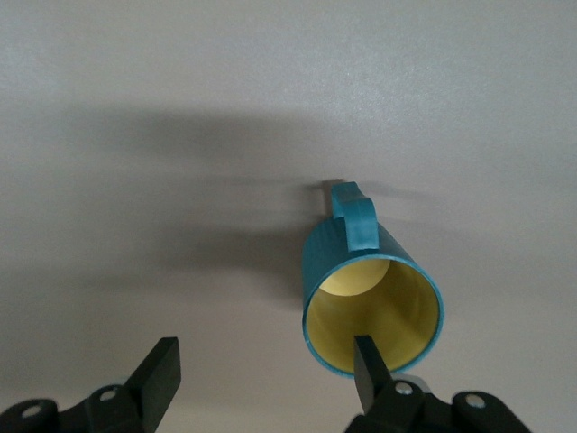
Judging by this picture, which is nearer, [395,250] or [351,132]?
[395,250]

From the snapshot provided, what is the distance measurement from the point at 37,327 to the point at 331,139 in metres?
0.31

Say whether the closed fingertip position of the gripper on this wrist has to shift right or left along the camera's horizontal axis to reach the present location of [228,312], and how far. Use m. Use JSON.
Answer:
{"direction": "left", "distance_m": 0.044}

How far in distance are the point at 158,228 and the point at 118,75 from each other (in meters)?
0.12

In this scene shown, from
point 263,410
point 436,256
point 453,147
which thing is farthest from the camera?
point 263,410

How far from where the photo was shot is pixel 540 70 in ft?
0.80

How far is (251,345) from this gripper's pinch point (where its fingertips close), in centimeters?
16.4

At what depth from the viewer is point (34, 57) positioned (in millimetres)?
246

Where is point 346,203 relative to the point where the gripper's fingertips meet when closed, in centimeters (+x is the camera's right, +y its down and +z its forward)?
(4.3, -6.8, 3.9)

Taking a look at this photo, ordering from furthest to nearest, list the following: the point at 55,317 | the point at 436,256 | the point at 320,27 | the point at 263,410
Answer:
the point at 263,410 > the point at 55,317 > the point at 436,256 > the point at 320,27

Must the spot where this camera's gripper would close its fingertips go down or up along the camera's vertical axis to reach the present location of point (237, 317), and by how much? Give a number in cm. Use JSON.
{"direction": "down", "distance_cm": 2.8}

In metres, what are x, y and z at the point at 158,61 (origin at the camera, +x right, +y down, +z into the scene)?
(-0.094, -0.111, 0.246)

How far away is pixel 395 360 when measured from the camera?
216 mm

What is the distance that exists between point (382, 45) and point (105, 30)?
0.19 meters

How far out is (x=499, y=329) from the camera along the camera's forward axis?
30.6cm

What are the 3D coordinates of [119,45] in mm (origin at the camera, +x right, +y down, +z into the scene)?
(-120, -121, 243)

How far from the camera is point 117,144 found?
264 mm

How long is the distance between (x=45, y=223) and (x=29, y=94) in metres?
0.10

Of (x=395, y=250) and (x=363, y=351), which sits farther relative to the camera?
(x=395, y=250)

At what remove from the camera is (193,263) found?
0.959 feet

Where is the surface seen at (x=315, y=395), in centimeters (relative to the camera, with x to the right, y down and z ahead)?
(2.4, 17.0, 33.2)

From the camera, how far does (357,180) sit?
0.27m

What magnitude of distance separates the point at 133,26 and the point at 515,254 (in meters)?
0.34

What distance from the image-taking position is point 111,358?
32.3 cm

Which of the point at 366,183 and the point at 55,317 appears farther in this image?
the point at 55,317

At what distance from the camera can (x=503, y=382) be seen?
12.73 inches

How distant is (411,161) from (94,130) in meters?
0.24
